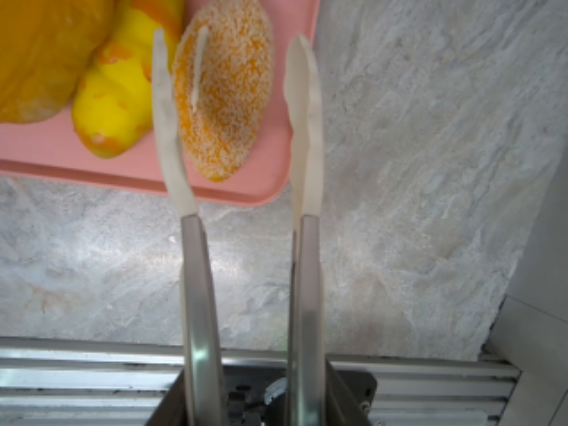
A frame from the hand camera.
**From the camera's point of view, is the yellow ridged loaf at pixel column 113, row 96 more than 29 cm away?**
No.

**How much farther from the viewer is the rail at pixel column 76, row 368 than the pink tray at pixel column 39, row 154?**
By about 3.2 cm.

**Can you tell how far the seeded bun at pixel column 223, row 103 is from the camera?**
Estimated at 14.7 cm.

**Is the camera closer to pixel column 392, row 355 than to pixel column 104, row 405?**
No.

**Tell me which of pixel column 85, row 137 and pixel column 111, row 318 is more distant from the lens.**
Pixel column 111, row 318, by depth.

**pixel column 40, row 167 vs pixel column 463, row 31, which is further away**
Pixel column 463, row 31, I'd say.

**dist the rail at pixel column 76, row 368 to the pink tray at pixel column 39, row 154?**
About 18.1 cm, straight-line.

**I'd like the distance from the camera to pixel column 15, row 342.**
Estimated at 18.1 cm.

